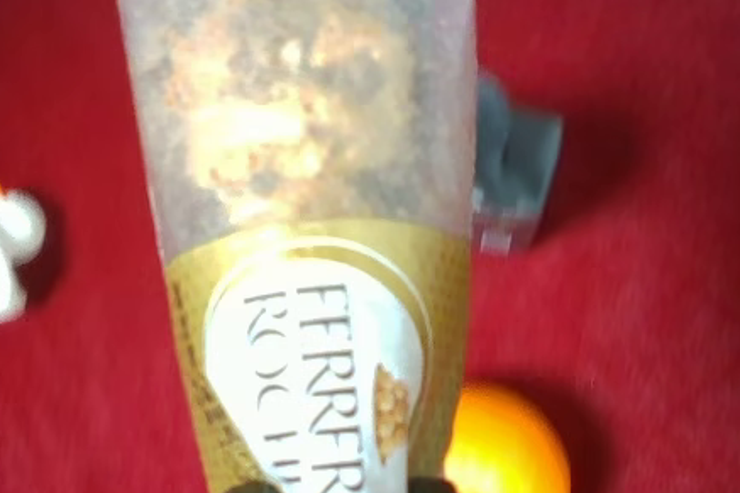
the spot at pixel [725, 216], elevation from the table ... 0.0 inches
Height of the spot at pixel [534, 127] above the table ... 4.0 inches
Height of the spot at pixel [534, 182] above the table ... 3.9 inches
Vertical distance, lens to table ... 17.0 inches
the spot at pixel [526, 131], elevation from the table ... 4.0 inches
